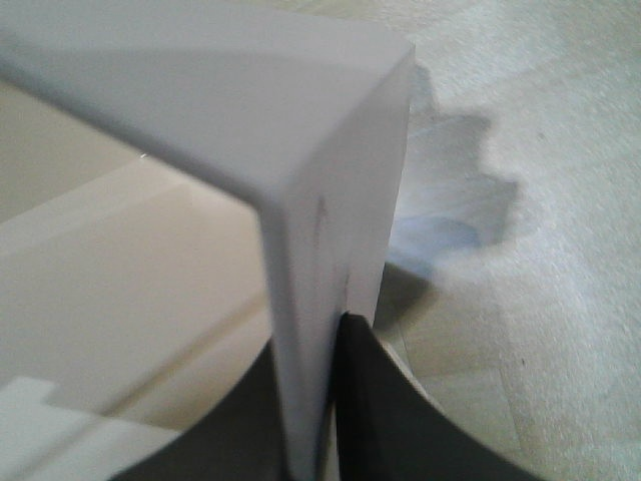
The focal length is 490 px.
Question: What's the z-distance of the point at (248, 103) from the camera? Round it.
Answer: approximately 0.08 meters

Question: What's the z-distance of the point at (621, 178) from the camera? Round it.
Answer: approximately 0.68 meters

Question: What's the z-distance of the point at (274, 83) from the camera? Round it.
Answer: approximately 0.09 meters

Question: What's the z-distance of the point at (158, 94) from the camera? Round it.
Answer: approximately 0.08 meters

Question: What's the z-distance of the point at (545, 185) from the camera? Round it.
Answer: approximately 0.64 meters

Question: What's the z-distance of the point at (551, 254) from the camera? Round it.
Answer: approximately 0.64 meters

